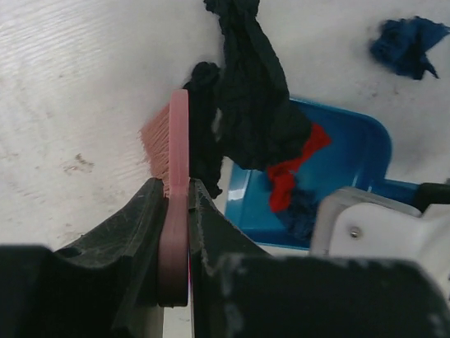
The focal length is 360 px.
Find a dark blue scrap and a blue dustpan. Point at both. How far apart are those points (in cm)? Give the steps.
Dark blue scrap: pixel (410, 36), depth ≈ 25.9 cm
Blue dustpan: pixel (349, 164), depth ≈ 29.5 cm
Difference in the image plane ≈ 10.0 cm
Depth difference = 29.5 − 25.9 = 3.6 cm
Straight-line distance = √(difference in the image plane² + depth difference²) = √(10.0² + 3.6²) = 10.6 cm
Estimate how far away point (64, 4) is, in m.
0.227
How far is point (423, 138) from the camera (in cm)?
30.9
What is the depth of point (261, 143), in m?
0.252
